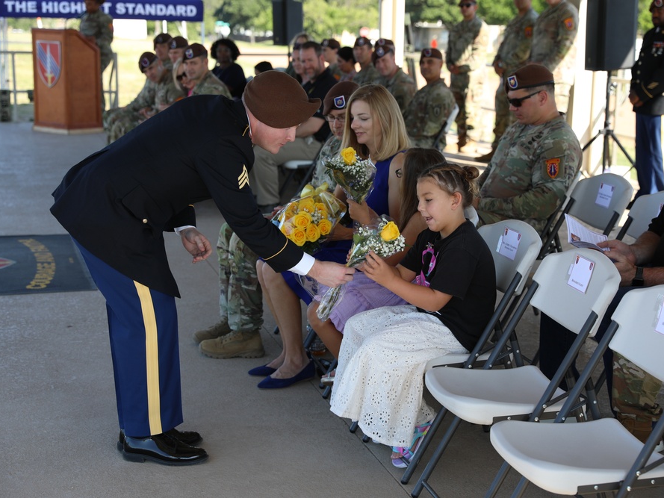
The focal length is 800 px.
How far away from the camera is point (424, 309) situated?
3075mm

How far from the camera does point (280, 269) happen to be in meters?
2.94

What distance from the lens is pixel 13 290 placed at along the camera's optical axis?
5.07 m

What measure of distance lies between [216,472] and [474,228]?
1.37 m

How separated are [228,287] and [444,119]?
389 cm

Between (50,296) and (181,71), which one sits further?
(181,71)

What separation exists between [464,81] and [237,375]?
24.9 feet

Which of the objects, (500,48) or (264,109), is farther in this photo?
(500,48)

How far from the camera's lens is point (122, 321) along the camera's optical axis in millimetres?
2941

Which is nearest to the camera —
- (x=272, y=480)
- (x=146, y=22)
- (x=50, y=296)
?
(x=272, y=480)

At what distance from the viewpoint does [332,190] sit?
4102 millimetres

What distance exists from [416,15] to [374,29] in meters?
2.83

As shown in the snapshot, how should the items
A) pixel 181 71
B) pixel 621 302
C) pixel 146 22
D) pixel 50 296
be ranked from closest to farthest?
pixel 621 302 → pixel 50 296 → pixel 181 71 → pixel 146 22

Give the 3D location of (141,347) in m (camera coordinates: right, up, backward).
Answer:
(-0.71, -0.37, -2.95)

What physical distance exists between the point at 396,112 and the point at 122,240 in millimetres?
1726

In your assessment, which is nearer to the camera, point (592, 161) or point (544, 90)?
point (544, 90)

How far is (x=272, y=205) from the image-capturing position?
711cm

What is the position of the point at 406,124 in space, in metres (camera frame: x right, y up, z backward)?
(0.73, 1.23, -7.82)

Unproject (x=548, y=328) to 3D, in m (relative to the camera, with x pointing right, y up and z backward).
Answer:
(0.92, -0.34, -3.40)

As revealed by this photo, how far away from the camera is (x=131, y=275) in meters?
2.87

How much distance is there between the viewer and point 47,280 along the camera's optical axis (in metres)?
5.32

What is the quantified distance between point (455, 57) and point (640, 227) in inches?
295

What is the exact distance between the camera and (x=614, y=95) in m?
9.66
